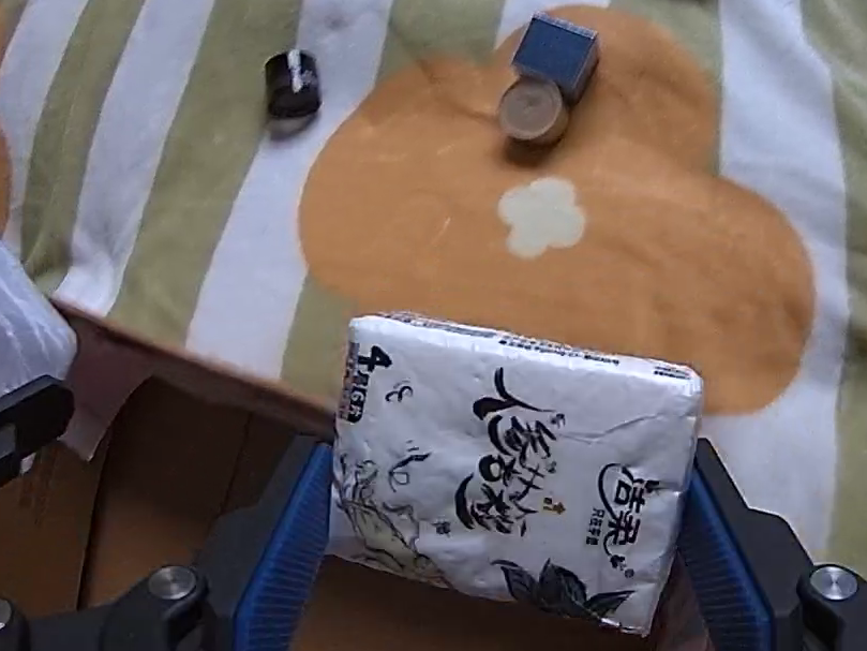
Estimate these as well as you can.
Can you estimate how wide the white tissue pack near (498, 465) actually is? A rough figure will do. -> Roughly 6 centimeters.
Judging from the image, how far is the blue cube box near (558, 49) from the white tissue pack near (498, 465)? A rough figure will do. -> About 28 centimeters.
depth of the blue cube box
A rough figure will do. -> I'd estimate 34 centimeters.
